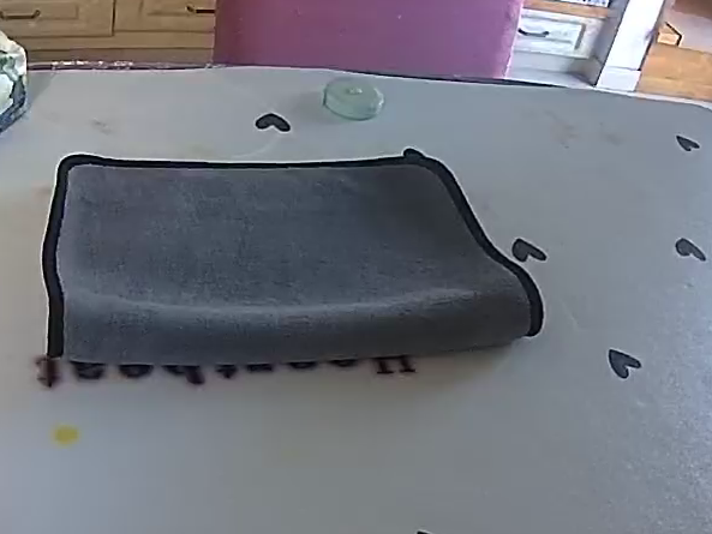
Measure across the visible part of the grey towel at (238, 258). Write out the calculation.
True size ≈ 29.0 cm
Edge pixels: (43, 261), (499, 255)
Size in pixels = √((499 - 43)² + (261 - 255)²) = 456 px
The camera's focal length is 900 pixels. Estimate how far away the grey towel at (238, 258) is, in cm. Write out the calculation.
Depth = focal length · true size / size in pixels = 900 · 29.0 / 456 = 57.2 cm
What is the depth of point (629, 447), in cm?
50.8
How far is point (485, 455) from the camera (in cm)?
48.9
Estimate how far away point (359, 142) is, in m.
0.694
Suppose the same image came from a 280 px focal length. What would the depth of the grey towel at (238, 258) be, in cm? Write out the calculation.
Depth = focal length · true size / size in pixels = 280 · 29.0 / 456 = 17.8 cm
